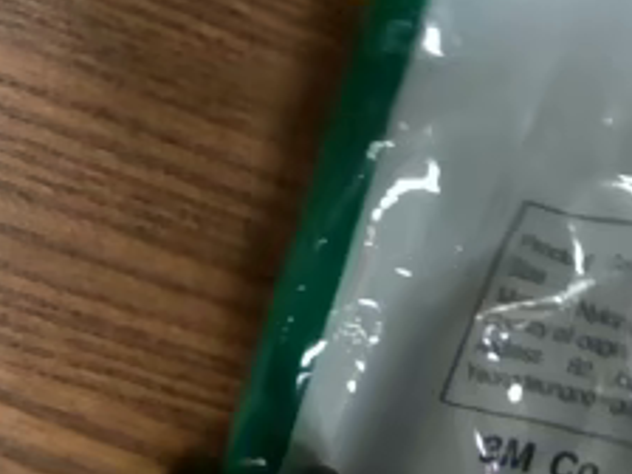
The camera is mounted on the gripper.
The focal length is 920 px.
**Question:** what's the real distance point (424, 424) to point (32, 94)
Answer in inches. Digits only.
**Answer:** 2.0

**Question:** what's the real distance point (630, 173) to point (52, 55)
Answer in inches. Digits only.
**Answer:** 2.2

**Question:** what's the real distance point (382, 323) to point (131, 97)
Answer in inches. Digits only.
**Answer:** 1.3

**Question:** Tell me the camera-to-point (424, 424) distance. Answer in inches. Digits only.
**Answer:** 3.7

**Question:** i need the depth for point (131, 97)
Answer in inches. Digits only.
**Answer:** 3.2

